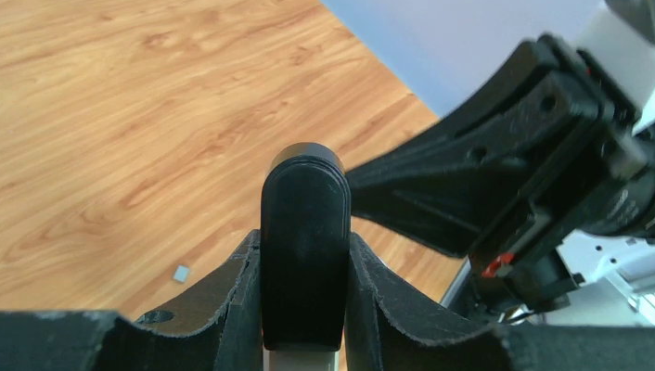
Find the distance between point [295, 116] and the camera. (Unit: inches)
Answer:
24.4
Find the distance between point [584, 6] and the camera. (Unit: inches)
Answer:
24.2
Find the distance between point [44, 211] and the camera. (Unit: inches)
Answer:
15.8
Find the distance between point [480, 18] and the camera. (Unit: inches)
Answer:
27.8
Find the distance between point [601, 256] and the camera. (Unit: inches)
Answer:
17.8
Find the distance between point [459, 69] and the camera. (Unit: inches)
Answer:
30.5
